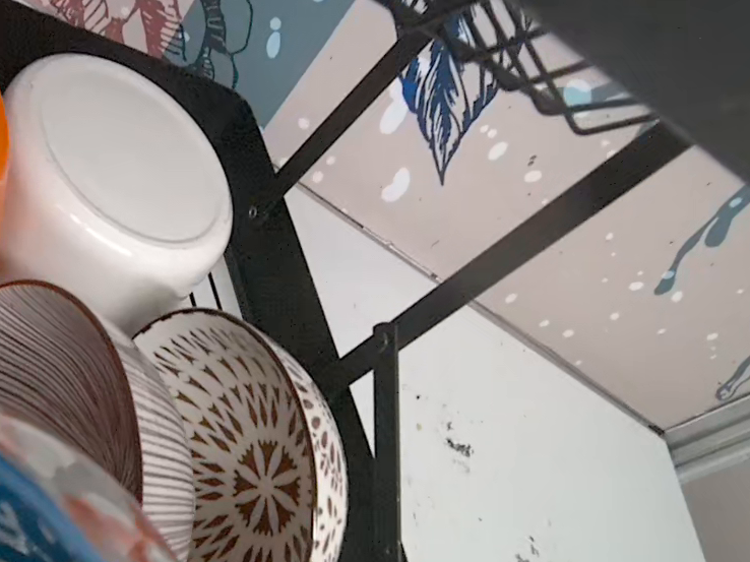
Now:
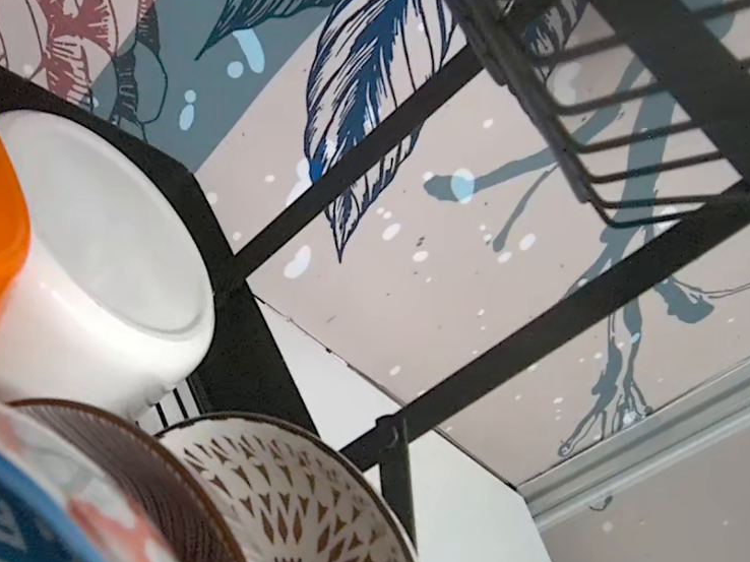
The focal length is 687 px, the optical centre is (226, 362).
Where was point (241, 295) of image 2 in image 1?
[279, 211]
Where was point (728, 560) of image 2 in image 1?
out of view
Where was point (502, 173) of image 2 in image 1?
hidden
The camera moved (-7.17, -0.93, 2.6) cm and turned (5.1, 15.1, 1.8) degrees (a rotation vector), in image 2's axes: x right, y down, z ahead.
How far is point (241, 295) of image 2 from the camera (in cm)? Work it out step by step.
In image 1: (279, 211)
Lens distortion: small, but non-square pixels can throw off triangulation
Estimated depth: about 31.0 cm
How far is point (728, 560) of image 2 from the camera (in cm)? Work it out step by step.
In image 1: out of view, so can't triangulate
Estimated depth: about 65.6 cm
